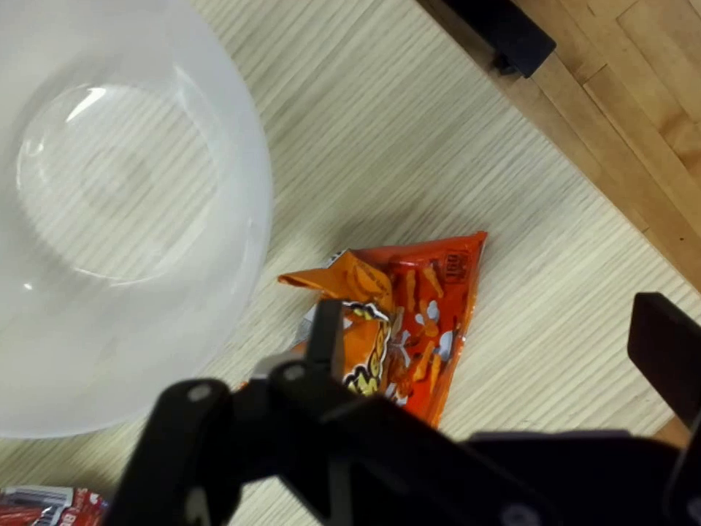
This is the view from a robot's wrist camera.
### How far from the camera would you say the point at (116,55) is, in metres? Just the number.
0.281

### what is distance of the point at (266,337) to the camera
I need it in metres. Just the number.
0.307

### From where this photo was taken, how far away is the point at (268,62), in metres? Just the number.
0.280

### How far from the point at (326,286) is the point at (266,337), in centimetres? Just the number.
8.4

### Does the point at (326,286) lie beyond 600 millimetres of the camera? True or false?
False

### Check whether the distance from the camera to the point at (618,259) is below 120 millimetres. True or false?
False

